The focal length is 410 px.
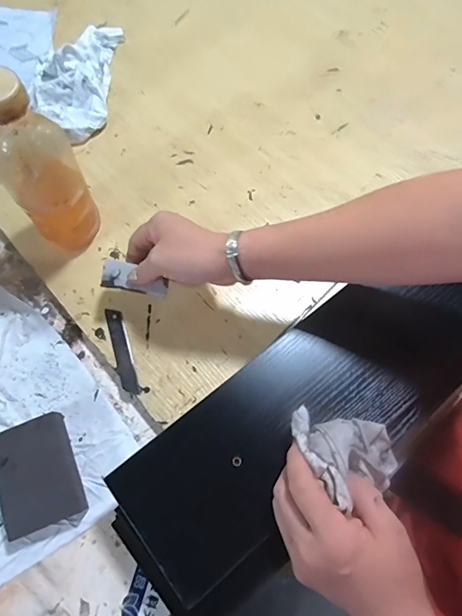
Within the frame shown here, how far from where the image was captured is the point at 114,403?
0.443 metres

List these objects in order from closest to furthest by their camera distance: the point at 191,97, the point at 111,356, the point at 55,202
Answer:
the point at 55,202 < the point at 111,356 < the point at 191,97

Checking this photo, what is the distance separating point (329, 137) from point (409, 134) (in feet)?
0.345

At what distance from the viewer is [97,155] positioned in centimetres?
53.8

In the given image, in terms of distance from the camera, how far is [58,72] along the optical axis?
1.802ft

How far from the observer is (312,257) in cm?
34.0

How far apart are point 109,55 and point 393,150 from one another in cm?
41.5

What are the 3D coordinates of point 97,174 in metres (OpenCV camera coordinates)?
(-0.171, -0.172, 0.529)

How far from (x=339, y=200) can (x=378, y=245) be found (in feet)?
0.748

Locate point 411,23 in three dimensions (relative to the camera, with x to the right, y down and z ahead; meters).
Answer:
(0.267, -0.421, 0.619)

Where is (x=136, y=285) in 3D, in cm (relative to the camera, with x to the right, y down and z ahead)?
(-9.7, -2.3, 42.3)

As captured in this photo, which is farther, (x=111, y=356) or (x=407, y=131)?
(x=407, y=131)

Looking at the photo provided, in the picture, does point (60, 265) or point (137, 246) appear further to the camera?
point (60, 265)

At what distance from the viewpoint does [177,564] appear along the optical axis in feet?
1.063

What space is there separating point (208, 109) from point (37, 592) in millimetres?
589

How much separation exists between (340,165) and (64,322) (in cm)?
39.7

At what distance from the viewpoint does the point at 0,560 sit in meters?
0.385

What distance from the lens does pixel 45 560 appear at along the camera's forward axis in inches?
15.31

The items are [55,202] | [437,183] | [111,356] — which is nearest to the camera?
[437,183]

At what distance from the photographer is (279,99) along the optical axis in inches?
22.77

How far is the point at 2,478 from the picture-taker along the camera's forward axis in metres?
0.390

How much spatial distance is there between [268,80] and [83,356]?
1.486ft

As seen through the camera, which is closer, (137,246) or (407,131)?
(137,246)
